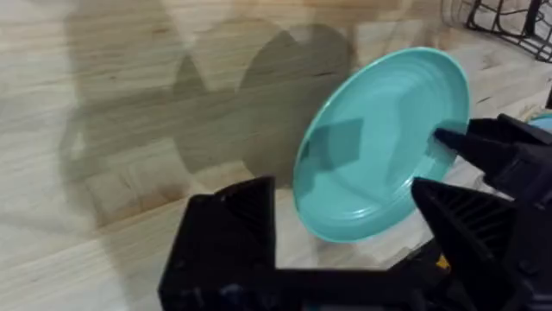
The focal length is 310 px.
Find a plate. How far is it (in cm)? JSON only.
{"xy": [379, 147], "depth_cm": 28.7}
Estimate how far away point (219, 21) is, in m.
0.263
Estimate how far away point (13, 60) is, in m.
0.199
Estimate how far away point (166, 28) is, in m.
0.242
